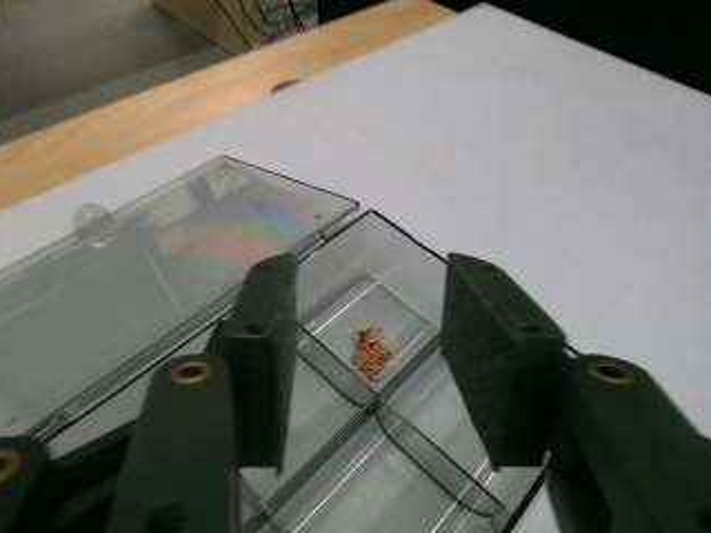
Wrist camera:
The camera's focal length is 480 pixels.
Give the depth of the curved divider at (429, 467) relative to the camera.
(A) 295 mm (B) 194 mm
B
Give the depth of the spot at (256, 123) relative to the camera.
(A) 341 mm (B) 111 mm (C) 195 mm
A
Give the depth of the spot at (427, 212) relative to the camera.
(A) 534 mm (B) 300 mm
B
